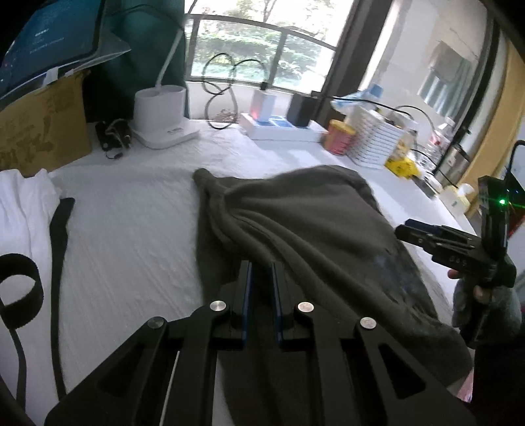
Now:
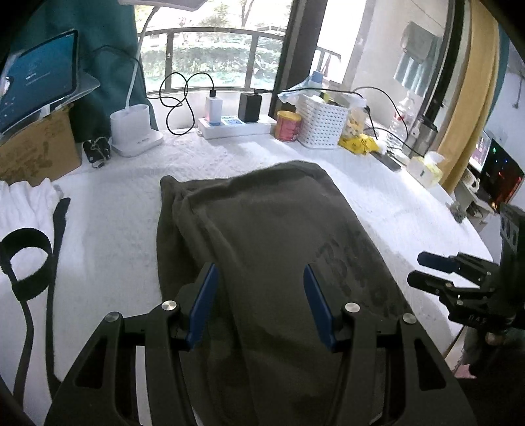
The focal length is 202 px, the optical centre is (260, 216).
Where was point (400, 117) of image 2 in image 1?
[437, 142]
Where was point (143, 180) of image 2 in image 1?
[180, 185]
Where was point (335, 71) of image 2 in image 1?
hidden
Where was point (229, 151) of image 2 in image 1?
[283, 159]
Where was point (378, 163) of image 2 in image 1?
[417, 189]
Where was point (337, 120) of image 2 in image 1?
[390, 140]
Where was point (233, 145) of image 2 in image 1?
[284, 152]
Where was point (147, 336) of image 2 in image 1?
on the gripper
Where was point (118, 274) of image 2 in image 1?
hidden
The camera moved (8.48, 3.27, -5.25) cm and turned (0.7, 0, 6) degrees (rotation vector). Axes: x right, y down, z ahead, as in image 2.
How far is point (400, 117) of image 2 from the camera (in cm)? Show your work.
Match in image 1: (437, 142)
Lens distortion: too large to triangulate
Depth ≈ 48.4 cm
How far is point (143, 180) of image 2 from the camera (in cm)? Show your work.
Match in image 1: (180, 185)
Lens distortion: too large to triangulate
Depth ≈ 26.9 cm
